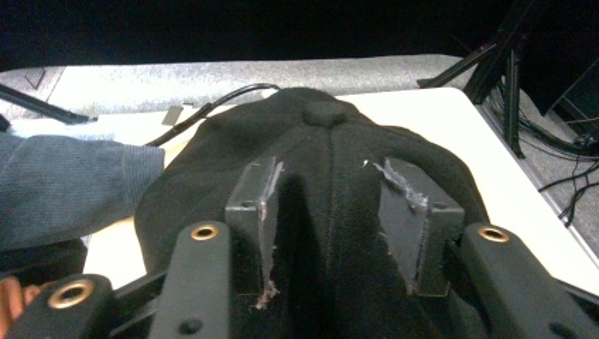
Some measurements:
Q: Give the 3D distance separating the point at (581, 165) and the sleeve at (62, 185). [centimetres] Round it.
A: Measured point to point, the point at (581, 165) and the sleeve at (62, 185) are 172 cm apart.
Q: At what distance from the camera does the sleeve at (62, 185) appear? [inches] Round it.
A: The camera is separated from the sleeve at (62, 185) by 13 in.
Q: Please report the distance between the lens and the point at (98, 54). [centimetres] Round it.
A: In camera coordinates, the point at (98, 54) has a depth of 128 cm.
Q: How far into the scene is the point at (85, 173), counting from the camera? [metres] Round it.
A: The point at (85, 173) sits 0.34 m from the camera.
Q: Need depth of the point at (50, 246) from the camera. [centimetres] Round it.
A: The point at (50, 246) is at a depth of 44 cm.
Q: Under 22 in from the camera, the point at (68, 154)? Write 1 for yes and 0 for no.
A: 1
